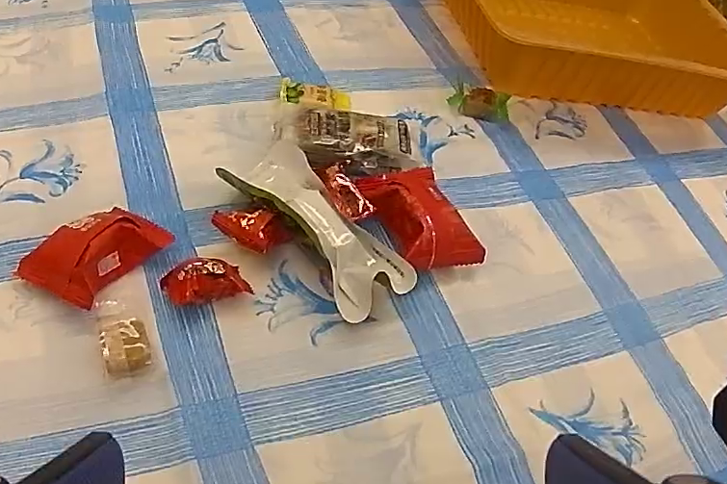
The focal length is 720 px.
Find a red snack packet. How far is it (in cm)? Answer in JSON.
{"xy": [84, 255], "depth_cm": 32.0}
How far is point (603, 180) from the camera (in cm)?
46.8
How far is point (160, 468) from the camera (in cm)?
28.7
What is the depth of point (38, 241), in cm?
35.0
